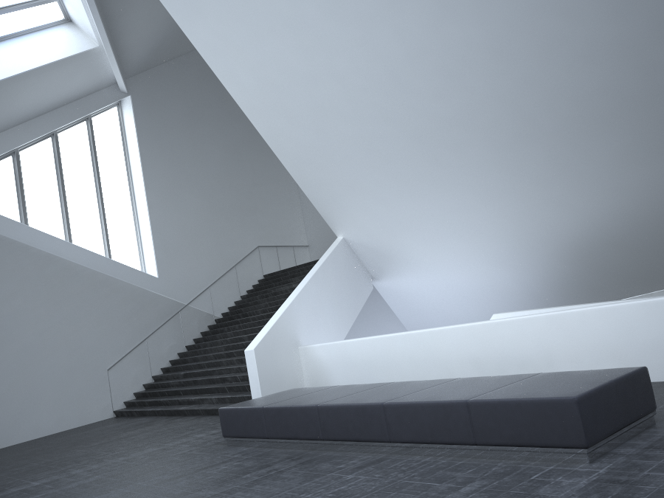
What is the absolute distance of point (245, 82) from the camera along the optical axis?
1365 cm

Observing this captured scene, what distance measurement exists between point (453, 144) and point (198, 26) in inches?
215

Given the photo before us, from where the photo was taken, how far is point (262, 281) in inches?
937

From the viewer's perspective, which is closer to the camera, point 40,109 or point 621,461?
point 621,461

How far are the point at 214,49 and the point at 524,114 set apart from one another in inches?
249

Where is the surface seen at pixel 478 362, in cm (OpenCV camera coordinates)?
(242, 188, 1090)

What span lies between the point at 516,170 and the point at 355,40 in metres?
3.72

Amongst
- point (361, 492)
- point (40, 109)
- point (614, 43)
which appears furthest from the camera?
point (40, 109)

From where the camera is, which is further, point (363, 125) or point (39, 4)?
point (39, 4)

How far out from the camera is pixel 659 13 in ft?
26.2

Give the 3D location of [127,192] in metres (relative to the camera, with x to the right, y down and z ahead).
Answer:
(-6.42, -1.78, 20.34)

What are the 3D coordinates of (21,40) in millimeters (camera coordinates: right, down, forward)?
(-7602, -5098, 15807)

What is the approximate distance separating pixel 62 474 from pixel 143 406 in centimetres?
743

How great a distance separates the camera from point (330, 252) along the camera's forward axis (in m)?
17.1

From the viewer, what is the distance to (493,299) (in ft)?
55.7

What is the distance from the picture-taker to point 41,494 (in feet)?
28.0

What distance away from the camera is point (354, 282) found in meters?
18.2

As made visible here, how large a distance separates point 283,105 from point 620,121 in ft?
22.1

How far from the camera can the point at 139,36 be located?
62.3ft

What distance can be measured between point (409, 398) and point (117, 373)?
12.7m

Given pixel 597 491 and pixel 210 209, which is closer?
pixel 597 491

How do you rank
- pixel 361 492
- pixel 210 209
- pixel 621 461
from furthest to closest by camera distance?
pixel 210 209 > pixel 361 492 > pixel 621 461

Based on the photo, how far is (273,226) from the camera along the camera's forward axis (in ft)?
83.5
